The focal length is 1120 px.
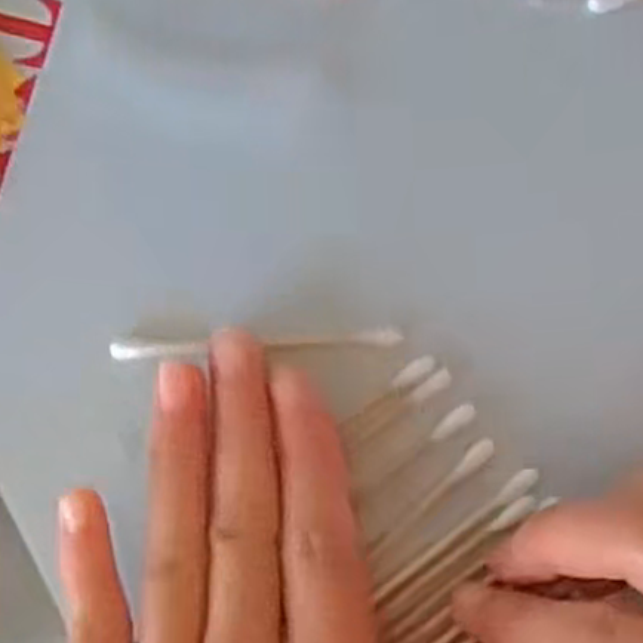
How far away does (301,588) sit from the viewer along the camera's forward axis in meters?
0.246

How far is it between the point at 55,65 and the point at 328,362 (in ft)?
0.347

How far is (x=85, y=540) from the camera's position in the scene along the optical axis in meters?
0.255

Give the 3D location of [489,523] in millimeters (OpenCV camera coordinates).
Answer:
(41, 49, 267)

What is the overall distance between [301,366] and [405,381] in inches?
1.01

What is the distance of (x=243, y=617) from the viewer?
0.246 metres

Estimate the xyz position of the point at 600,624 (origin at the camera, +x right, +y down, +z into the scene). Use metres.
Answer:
(0.057, 0.062, 0.224)

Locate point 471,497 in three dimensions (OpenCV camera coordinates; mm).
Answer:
(36, 43, 269)

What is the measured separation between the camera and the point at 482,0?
0.290m

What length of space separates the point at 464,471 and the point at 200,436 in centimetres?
6.4

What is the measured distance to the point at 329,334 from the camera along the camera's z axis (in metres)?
0.275

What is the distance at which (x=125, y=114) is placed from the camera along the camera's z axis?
0.291 m

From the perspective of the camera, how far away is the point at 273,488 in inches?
10.26

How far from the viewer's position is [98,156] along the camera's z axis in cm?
28.9

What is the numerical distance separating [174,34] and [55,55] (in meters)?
0.031

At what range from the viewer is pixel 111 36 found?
0.295 meters

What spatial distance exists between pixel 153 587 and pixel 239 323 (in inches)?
2.63
